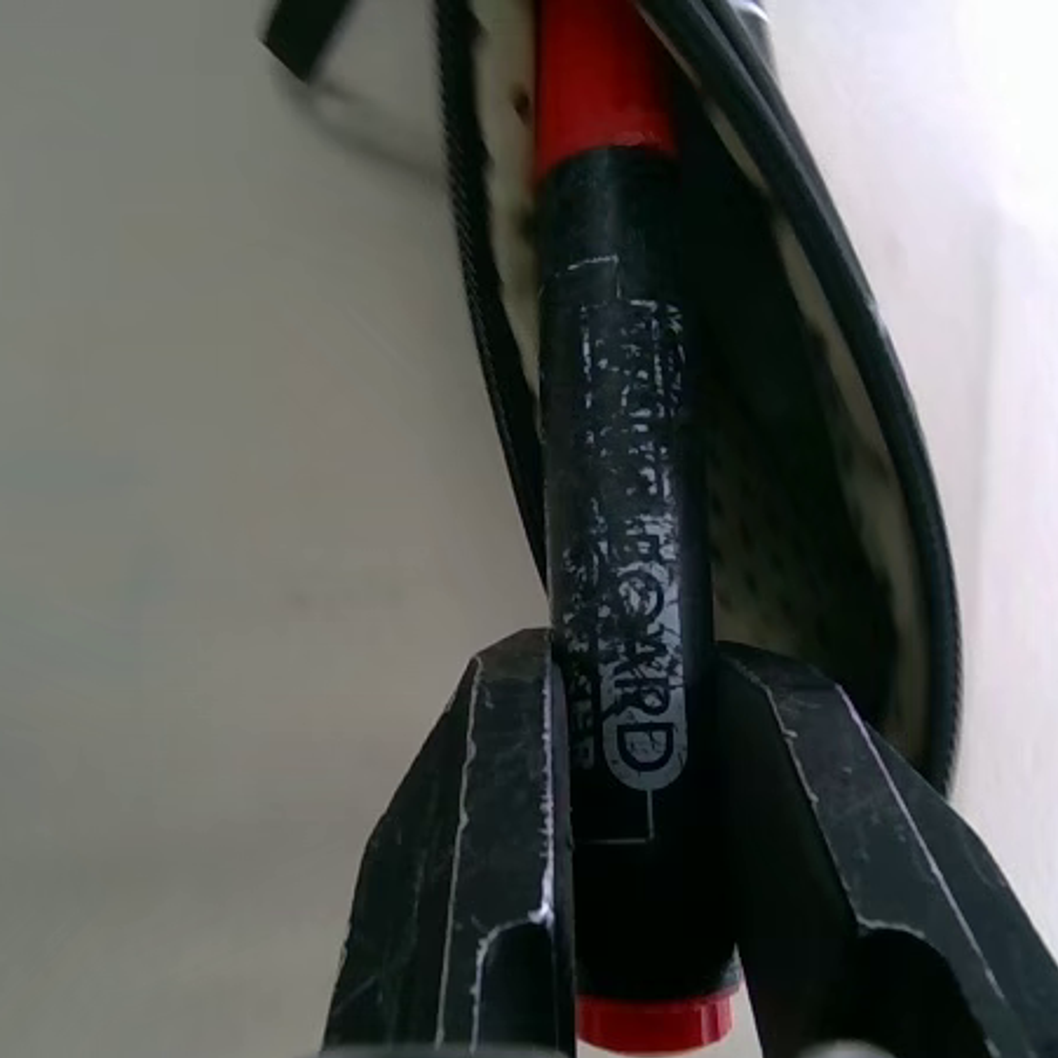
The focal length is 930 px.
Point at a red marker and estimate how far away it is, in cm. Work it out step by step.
Pixel: (613, 540)
Edges: (545, 529), (707, 521)
Span in pixels = √((707 − 545)² + (529 − 521)²) = 162 px
Physical span ≈ 1.7 cm
Depth = focal length × physical span ÷ span in pixels = 930 × 1.7 ÷ 162 = 9.8 cm
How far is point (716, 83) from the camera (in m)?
0.10
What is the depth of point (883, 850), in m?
0.06
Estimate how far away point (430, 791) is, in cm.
6.8
